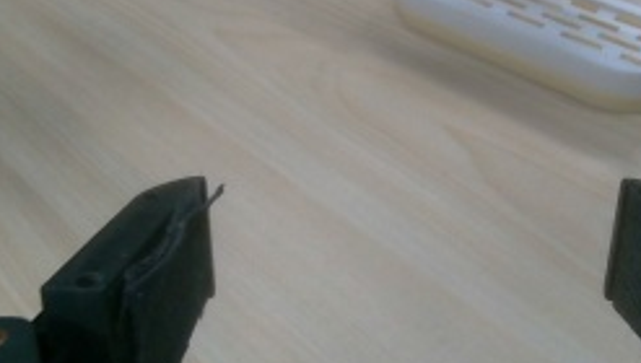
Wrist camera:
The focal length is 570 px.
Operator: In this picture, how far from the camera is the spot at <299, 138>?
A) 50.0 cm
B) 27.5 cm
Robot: B) 27.5 cm
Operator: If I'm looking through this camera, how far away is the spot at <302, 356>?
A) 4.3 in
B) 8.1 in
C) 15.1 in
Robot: B) 8.1 in
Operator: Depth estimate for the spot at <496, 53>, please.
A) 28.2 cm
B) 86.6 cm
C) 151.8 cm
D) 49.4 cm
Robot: A) 28.2 cm
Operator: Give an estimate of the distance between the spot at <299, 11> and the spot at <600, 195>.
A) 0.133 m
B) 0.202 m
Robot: B) 0.202 m
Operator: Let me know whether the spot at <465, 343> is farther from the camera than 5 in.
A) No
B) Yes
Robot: B) Yes
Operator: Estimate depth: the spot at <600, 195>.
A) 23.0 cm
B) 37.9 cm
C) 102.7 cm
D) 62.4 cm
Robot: A) 23.0 cm
